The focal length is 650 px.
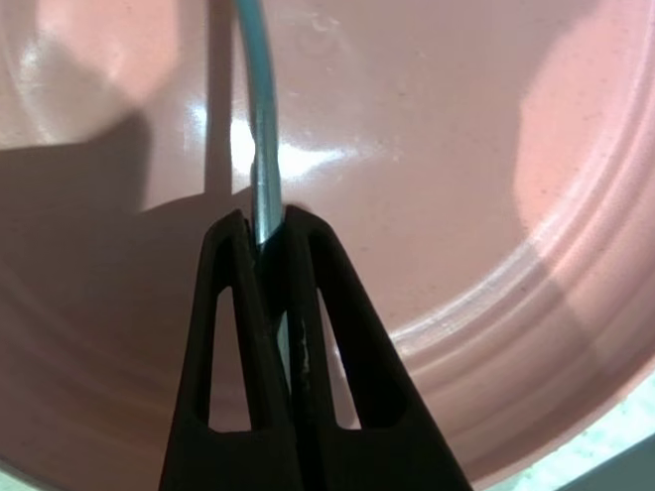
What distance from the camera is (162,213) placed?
12.6 cm

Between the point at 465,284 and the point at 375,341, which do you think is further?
the point at 465,284

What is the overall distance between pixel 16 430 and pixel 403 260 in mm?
87

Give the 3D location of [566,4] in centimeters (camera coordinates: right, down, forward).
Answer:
(4.8, -5.0, 14.6)

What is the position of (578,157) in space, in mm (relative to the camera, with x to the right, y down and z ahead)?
(53, -19, 153)

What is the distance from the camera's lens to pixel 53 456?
107 millimetres

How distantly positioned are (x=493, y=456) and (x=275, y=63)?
0.090m

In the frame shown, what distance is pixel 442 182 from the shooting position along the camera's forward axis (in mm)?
147

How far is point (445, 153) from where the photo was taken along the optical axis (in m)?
0.146

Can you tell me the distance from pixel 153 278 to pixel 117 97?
1.43 inches

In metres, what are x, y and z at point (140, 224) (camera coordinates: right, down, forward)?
(-0.037, -0.004, 0.125)

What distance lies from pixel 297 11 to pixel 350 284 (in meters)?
0.056

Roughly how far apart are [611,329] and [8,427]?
0.121 m

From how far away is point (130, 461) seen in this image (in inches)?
4.54

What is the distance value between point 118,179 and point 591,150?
0.335 ft

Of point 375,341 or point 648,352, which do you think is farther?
point 648,352

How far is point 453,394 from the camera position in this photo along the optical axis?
5.68 inches

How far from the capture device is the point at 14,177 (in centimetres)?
11.3

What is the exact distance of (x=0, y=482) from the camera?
0.132 metres

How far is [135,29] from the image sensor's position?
0.383 ft
